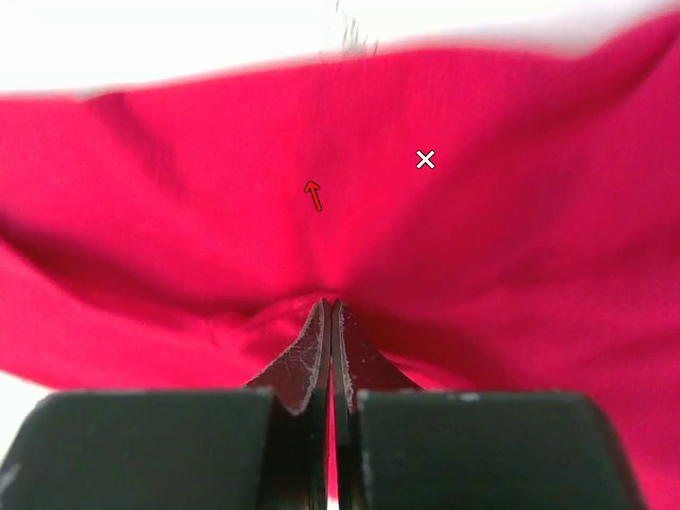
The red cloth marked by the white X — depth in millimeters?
That's 136 millimeters.
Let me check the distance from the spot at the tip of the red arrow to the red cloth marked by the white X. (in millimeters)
Approximately 42 millimeters.
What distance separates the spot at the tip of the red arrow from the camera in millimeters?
I'd estimate 153 millimeters.
